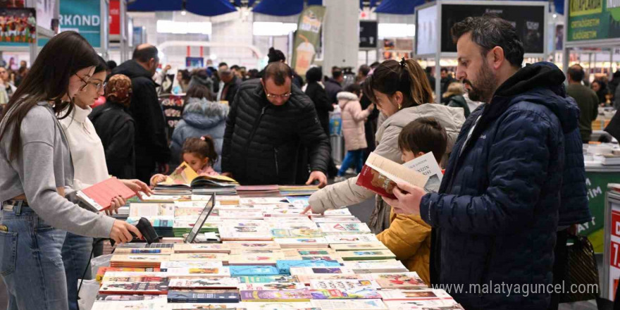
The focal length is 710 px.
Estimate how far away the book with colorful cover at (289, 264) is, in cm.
253.1
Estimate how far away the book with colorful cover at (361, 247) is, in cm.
280.7
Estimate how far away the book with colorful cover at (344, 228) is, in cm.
316.8
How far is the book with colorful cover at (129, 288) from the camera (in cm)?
219.7
